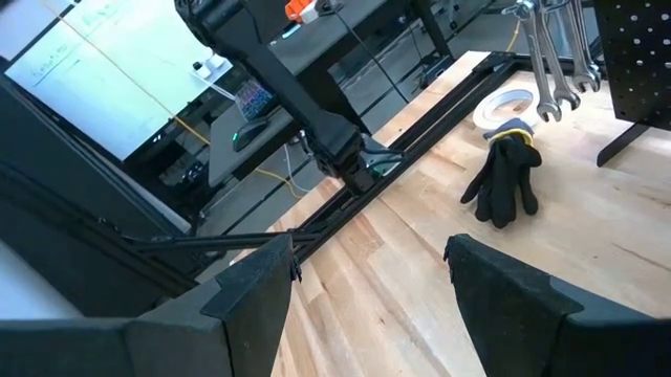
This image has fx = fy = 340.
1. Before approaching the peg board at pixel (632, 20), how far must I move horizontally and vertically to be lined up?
right: 27.4 centimeters; up: 9.4 centimeters
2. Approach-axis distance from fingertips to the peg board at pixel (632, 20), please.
27.3 centimeters
